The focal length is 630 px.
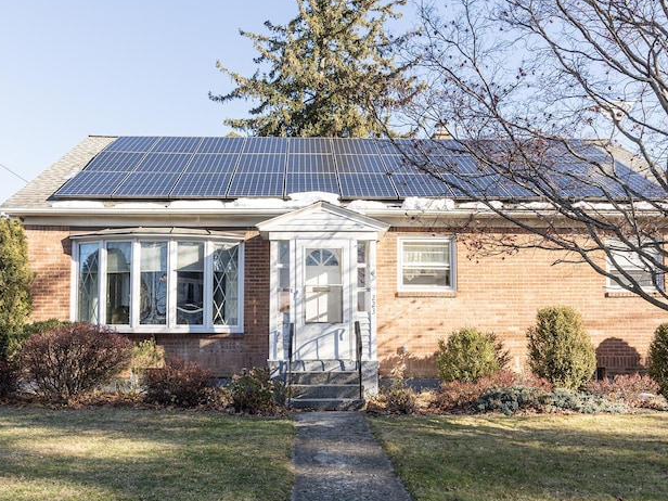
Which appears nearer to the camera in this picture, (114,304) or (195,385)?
(195,385)

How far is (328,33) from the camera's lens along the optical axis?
29.0m

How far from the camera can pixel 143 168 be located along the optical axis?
1477 centimetres

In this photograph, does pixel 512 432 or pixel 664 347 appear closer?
pixel 512 432

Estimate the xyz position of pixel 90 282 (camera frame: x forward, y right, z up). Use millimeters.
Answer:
(12960, -4922, -662)

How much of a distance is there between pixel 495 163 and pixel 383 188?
6704 millimetres

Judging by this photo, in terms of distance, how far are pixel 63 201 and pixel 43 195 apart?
743 millimetres

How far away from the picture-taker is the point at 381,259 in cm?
1313

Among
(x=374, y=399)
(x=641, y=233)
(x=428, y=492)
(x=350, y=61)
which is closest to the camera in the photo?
(x=428, y=492)

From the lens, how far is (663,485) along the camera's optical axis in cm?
543

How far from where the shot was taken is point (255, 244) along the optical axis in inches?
512

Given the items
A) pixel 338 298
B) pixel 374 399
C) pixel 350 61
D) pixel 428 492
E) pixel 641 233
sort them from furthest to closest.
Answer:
pixel 350 61, pixel 338 298, pixel 374 399, pixel 641 233, pixel 428 492

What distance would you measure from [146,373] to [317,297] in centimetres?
353

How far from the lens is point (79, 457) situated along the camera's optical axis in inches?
252

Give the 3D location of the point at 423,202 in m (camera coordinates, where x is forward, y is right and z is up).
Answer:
(13.01, 1.84, 0.98)

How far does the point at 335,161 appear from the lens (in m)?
15.6

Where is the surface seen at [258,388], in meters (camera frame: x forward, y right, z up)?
(9.78, -1.17, -2.16)

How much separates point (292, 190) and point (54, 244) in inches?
194

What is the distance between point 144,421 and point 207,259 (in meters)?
4.61

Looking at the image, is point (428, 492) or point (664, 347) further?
point (664, 347)

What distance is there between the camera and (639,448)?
277 inches

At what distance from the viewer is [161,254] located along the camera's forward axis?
42.2 feet

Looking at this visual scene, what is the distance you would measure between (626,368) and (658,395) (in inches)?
64.2
